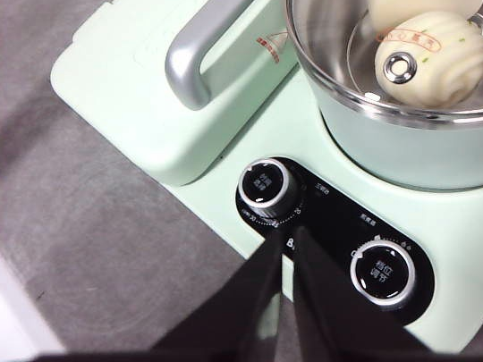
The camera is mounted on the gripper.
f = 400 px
Operator: In top-left-origin pixel coordinates, would checking whether the y of the handle at pixel (x=188, y=49) exceeds the y of the knob at pixel (x=267, y=188) return true?
Robot: no
Operator: After rotating the image 180 degrees, does the knob at pixel (x=267, y=188) appear to the left of the handle at pixel (x=188, y=49)?
Robot: yes
Operator: With image rows numbered from the top starting at zero, is the row number of the knob at pixel (x=267, y=188) larger than that of the handle at pixel (x=188, y=49)?
Robot: yes
Operator: From the camera's view, does putting your hand on the left side of the handle at pixel (x=188, y=49) and pushing move the handle at pixel (x=188, y=49) toward the knob at pixel (x=267, y=188)?
Robot: yes
